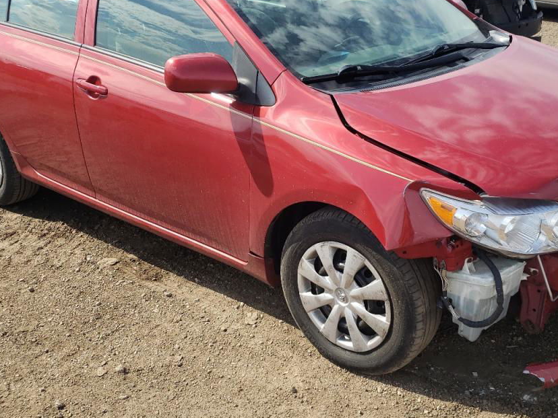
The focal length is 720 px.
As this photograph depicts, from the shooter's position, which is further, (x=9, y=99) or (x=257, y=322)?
(x=9, y=99)

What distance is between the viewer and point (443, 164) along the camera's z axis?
2633mm

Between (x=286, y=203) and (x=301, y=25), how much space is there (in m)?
0.86

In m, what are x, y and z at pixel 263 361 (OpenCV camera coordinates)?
(-0.07, 0.69, 3.32)

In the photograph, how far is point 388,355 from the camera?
2968 mm

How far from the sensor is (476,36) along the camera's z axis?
3.79m

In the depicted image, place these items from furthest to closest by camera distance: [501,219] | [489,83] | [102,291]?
[102,291] > [489,83] > [501,219]

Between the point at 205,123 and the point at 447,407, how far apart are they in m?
1.60

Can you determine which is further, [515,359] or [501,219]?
[515,359]

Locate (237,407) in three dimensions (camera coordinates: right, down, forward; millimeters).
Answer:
(-170, 828, 3050)

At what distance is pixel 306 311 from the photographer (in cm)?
320

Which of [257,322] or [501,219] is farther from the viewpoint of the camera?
[257,322]

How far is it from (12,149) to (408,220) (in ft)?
9.27

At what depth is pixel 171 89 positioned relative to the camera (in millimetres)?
3041

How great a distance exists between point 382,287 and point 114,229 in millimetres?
2325

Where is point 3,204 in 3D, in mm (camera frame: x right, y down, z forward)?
(-1807, -29, 4932)

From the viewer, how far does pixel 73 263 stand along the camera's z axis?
4278mm

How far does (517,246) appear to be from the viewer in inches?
101

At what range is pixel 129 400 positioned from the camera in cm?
314

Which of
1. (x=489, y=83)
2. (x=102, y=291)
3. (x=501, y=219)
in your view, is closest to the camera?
(x=501, y=219)

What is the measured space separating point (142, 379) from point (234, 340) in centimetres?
46

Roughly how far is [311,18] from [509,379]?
185 centimetres

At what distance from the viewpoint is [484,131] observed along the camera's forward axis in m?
2.77
